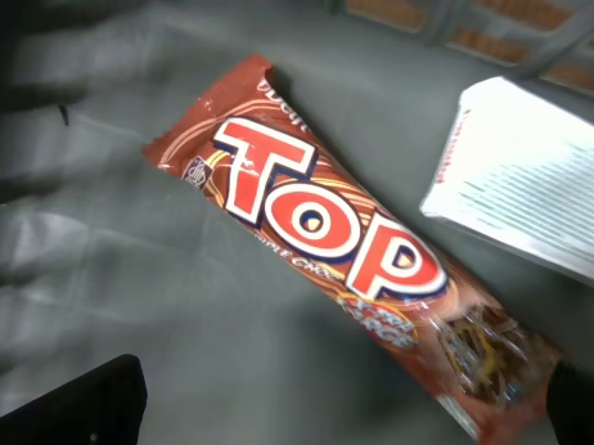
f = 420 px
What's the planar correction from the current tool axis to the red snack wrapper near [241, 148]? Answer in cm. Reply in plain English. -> The alignment correction needed for the red snack wrapper near [241, 148] in the end effector's frame is 3.3 cm left and 3.7 cm up.
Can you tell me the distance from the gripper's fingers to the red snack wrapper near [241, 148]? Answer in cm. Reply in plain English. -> From the end effector fingertips to the red snack wrapper it is 8.1 cm.
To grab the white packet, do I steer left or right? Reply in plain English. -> The white packet lies to the gripper's right.
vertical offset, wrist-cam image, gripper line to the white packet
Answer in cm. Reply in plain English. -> Measured in the wrist cam image, the white packet's vertical distance from the end effector's aim line is 2.0 cm up.
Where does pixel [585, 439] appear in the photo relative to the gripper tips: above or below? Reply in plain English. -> Pixel [585, 439] appears below the gripper tips in the photo.
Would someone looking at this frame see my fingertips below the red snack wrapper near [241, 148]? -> Yes.
